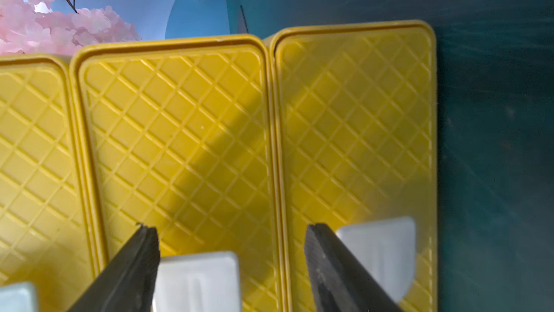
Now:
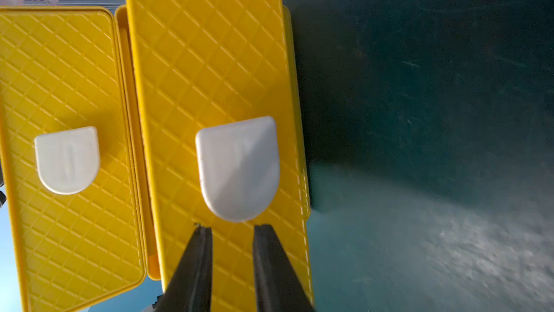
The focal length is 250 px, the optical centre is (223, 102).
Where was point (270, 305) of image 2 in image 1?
on the gripper
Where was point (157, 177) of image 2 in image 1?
moved
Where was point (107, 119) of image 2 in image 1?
[62, 261]
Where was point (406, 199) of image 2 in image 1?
out of view
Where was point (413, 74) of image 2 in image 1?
out of view
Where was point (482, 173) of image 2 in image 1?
out of view
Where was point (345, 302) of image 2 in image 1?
out of view
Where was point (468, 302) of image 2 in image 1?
out of view
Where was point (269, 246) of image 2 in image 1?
on the gripper
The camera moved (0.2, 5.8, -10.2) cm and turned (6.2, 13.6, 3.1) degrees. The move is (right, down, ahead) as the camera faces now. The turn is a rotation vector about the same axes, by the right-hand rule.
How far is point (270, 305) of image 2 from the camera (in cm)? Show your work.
In image 1: it moves with the camera, so can't triangulate
Estimated depth ~ 6.4 cm
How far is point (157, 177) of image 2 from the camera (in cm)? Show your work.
In image 1: it moved, so can't triangulate
Estimated depth ~ 9.7 cm
